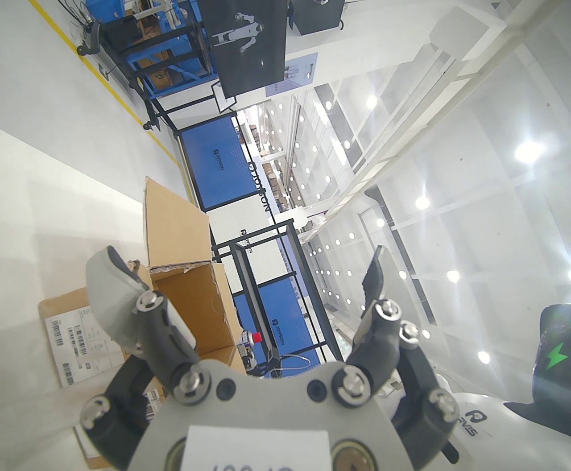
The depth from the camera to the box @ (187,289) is 0.56 m.
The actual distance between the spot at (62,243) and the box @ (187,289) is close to 0.29 m.
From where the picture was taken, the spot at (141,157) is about 2.15 m away.
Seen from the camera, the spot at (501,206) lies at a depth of 3.48 m.
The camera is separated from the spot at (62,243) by 0.32 m.
